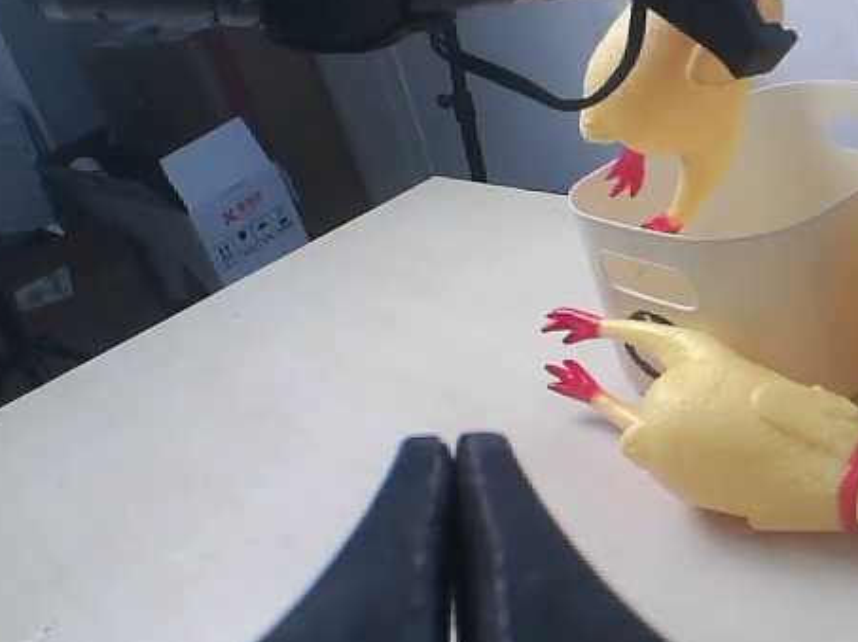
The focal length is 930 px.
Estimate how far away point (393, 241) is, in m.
1.020
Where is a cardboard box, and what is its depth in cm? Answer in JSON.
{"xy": [232, 220], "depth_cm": 203.6}
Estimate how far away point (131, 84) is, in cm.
241.1
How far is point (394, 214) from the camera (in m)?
1.098
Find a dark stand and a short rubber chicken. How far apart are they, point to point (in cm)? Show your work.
Dark stand: at (25, 356), depth: about 198.3 cm
Short rubber chicken: at (769, 451), depth: about 47.1 cm
Gap across the image: about 106.8 cm
Depth gap = 198.3 - 47.1 = 151.2 cm
Distance = sqrt(gap across the image^2 + depth gap^2) = sqrt(106.8^2 + 151.2^2) = 185.1 cm
